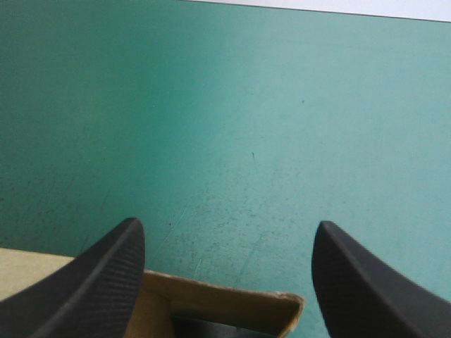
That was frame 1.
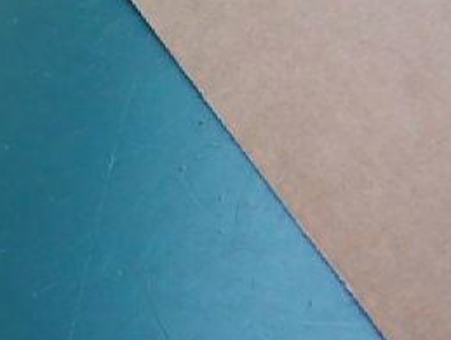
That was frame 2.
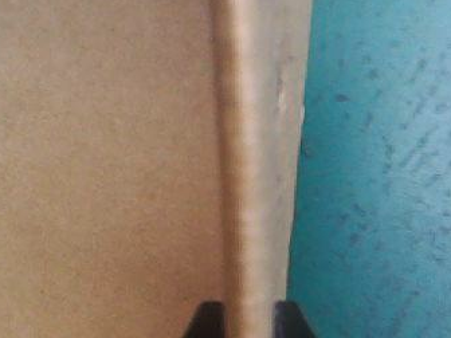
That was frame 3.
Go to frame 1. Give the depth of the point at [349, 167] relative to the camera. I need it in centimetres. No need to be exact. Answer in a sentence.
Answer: In camera coordinates, the point at [349, 167] has a depth of 37 cm.
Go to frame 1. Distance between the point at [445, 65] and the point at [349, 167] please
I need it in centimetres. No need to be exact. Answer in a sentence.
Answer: The direct distance between the point at [445, 65] and the point at [349, 167] works out to 17 cm.
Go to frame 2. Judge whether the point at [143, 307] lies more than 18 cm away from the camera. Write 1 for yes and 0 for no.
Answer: 1
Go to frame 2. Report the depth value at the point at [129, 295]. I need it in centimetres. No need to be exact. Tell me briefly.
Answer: The scene depth at the point at [129, 295] is 24 cm.
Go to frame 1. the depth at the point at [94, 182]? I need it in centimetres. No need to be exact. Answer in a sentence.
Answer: The point at [94, 182] appears at a camera distance of 40 cm.
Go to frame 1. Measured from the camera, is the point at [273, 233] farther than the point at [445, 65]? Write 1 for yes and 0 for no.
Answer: 0
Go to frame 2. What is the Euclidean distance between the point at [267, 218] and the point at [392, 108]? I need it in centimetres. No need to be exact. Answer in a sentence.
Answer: The direct distance between the point at [267, 218] and the point at [392, 108] works out to 5 cm.
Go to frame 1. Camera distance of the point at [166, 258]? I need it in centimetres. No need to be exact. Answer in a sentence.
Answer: The point at [166, 258] has a depth from the camera of 35 cm.
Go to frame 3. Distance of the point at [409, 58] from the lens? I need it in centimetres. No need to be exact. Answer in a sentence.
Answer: The point at [409, 58] appears at a camera distance of 25 cm.
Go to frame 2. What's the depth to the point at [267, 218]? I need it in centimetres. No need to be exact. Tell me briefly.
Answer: The point at [267, 218] sits 24 cm from the camera.
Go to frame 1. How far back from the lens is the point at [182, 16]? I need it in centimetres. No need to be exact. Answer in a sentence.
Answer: The camera is separated from the point at [182, 16] by 48 cm.
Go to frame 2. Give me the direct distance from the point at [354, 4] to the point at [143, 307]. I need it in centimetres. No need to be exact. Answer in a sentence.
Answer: A string stretched from the point at [354, 4] to the point at [143, 307] would measure 11 cm.
